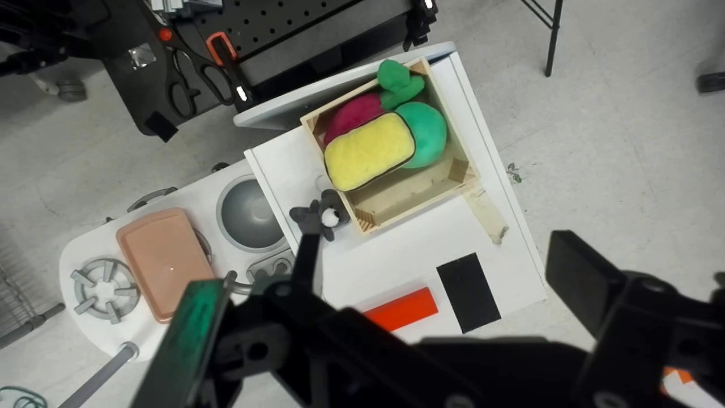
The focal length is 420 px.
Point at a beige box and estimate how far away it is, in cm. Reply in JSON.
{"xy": [409, 188], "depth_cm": 45.8}
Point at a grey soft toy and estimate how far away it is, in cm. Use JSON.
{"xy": [320, 217], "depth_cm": 43.3}
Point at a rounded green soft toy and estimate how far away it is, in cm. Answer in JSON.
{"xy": [423, 119], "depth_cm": 38.8}
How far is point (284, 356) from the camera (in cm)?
11.7
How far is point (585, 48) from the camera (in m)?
1.222
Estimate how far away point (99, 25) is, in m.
0.544
